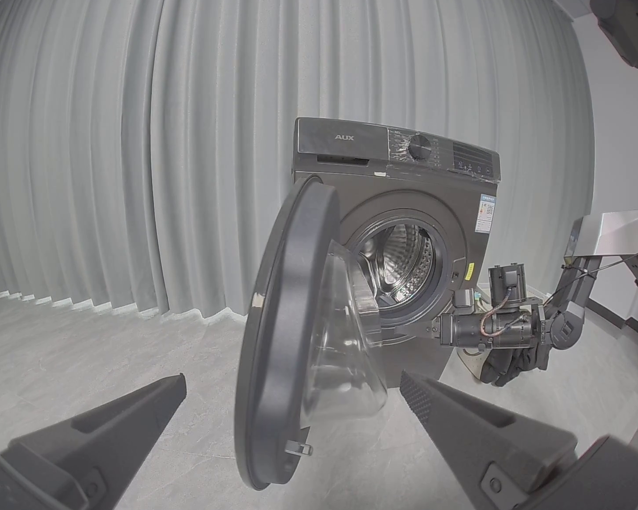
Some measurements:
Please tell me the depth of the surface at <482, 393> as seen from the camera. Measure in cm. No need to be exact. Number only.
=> 73
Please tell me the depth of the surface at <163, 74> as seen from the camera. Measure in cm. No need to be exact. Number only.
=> 72
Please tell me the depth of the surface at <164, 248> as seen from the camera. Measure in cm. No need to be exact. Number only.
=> 96
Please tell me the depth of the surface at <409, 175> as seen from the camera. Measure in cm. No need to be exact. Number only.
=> 53
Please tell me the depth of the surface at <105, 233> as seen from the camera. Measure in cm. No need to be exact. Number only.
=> 88
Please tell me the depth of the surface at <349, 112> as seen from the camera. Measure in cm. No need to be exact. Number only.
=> 98
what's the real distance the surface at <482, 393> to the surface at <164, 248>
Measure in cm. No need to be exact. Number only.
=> 155
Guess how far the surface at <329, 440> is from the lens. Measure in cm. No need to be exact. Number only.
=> 56
